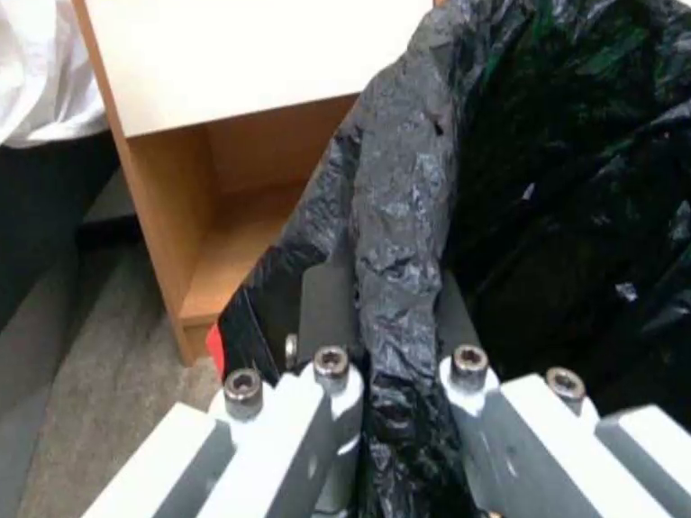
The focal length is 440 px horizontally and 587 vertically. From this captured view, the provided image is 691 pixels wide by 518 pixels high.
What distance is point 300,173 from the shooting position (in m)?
0.882

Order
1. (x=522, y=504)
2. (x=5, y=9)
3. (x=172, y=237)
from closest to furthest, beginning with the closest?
1. (x=522, y=504)
2. (x=5, y=9)
3. (x=172, y=237)

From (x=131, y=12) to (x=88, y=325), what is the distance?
0.433 meters

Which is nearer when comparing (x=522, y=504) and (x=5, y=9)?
(x=522, y=504)

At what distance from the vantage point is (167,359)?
656mm

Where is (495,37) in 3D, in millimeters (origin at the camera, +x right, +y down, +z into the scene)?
(52, -57, 152)

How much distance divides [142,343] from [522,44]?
0.661 m

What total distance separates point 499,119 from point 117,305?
0.740 meters

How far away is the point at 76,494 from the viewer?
19.51 inches

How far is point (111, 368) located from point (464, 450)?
669 mm

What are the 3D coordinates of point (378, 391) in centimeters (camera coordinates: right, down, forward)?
(0.7, 2.1, 9.2)

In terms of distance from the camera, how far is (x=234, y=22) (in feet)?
1.499

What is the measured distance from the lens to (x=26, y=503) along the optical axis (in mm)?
484

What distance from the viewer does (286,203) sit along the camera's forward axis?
820mm

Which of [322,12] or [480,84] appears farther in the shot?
[322,12]

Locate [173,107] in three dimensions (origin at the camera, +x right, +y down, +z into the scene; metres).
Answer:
(-0.195, -0.129, 0.491)

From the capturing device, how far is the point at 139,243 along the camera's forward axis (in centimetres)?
87.7

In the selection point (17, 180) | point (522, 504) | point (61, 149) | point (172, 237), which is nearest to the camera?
point (522, 504)

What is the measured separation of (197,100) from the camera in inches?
19.23

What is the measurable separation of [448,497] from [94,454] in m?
0.573

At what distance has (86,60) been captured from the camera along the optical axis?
515 mm

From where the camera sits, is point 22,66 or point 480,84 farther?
point 22,66
